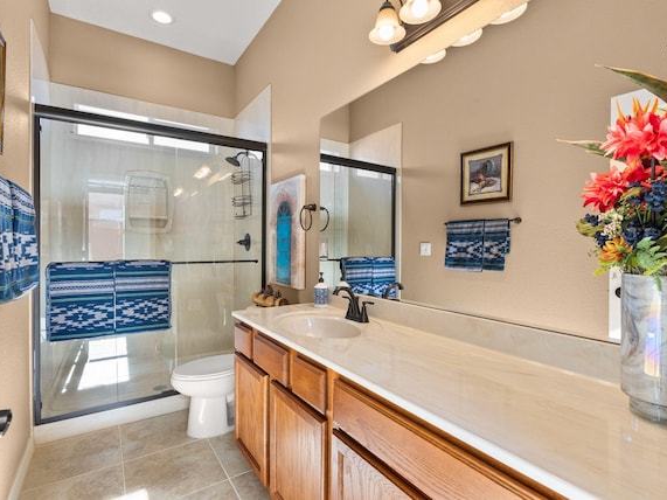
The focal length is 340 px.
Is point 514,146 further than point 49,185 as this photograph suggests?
No

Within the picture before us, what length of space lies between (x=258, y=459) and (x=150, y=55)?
326 cm

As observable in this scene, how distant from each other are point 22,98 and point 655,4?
254 centimetres

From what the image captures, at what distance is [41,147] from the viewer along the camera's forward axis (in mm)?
2178

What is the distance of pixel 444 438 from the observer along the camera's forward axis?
752mm

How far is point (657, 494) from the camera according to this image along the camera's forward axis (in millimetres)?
507

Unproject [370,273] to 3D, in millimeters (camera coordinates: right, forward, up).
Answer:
(194, 1764, -124)

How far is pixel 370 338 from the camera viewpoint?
4.48 ft

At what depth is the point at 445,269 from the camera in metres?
1.36

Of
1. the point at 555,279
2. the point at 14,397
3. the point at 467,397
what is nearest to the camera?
the point at 467,397

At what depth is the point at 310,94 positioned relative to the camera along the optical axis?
2181 millimetres

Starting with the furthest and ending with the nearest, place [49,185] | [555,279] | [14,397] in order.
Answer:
[49,185] > [14,397] > [555,279]

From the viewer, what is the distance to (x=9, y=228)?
1.17m

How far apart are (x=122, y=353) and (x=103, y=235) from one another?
913mm

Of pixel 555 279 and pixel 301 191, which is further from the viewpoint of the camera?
pixel 301 191

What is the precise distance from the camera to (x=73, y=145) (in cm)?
246

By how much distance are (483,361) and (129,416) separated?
2.45m

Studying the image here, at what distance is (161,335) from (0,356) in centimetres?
137

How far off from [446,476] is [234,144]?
2.59 m

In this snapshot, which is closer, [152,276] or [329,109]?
[329,109]

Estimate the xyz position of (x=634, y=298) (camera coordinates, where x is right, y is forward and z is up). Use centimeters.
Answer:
(62, 70, -10)

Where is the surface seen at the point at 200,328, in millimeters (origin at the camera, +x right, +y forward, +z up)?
(-1152, 2932, -681)

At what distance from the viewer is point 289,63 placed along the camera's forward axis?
7.94 feet
